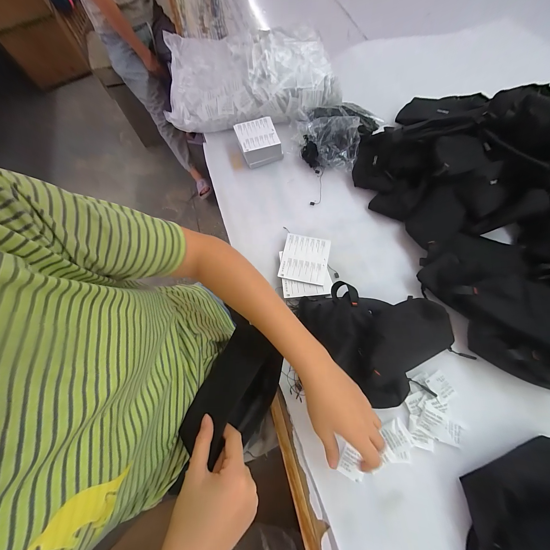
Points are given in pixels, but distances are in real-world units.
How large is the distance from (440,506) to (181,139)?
6.061 feet

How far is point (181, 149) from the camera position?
149.8cm

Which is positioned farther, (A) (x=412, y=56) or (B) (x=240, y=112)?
(A) (x=412, y=56)

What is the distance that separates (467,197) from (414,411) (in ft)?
1.324

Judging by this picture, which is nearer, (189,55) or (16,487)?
(16,487)

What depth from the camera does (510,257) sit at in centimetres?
44.1

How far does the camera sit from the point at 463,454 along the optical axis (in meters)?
0.353

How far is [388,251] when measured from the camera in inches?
19.08

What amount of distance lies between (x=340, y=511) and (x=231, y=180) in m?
0.658

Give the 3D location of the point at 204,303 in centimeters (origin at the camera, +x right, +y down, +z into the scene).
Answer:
(-13.8, 5.7, 46.0)

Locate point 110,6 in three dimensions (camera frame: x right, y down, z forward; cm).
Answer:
(-72.6, -118.7, 103.6)

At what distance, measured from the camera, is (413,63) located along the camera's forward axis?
81.7 centimetres

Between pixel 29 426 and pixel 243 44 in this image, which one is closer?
pixel 29 426

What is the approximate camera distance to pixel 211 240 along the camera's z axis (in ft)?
1.038

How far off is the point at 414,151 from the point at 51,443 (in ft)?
2.250

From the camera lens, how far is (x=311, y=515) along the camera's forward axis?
1.113 ft

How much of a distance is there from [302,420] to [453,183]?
52.4 centimetres

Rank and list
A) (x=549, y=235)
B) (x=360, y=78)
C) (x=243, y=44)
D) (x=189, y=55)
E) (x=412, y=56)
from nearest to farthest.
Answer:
1. (x=549, y=235)
2. (x=243, y=44)
3. (x=189, y=55)
4. (x=412, y=56)
5. (x=360, y=78)

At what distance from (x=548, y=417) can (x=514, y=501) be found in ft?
0.498

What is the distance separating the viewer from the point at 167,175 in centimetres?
189.8

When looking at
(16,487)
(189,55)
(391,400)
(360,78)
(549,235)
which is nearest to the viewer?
(16,487)

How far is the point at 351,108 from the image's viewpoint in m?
0.560

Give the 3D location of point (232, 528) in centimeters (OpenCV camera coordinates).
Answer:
(-4.0, 23.4, 21.7)
